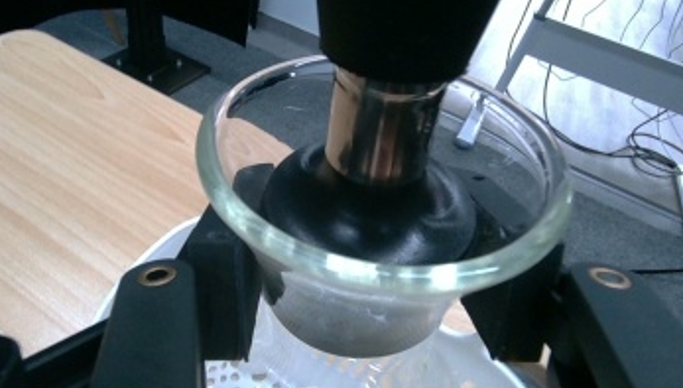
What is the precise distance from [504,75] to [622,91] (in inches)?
15.34

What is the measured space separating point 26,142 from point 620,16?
82.93 inches

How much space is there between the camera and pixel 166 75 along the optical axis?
142.4cm

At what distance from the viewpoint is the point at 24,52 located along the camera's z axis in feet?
1.282

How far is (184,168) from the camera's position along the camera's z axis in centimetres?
33.4

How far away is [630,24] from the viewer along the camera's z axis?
1.809 meters

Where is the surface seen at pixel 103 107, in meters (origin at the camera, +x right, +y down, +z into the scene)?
(-0.210, -0.076, 0.362)

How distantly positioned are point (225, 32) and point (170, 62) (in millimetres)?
257

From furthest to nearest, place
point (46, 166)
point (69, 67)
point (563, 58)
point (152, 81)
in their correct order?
point (563, 58) > point (152, 81) > point (69, 67) > point (46, 166)

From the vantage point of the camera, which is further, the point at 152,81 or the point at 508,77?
the point at 508,77

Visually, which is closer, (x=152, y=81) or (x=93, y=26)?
(x=152, y=81)

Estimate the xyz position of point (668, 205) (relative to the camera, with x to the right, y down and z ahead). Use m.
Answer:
(1.141, 0.040, 1.554)

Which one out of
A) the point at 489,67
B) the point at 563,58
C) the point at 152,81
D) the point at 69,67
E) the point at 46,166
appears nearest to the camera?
the point at 46,166

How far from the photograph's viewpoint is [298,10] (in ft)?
5.642

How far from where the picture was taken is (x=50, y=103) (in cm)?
35.1

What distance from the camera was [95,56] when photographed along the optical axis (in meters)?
1.461

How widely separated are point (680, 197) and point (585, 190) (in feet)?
1.167

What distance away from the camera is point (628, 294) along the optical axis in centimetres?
6.8

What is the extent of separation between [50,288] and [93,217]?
0.184 ft

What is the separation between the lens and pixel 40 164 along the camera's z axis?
0.306 metres

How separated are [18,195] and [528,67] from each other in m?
2.206

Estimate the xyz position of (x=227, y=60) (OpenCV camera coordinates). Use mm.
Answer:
(-438, -514, 1600)

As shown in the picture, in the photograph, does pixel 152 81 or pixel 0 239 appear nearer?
pixel 0 239
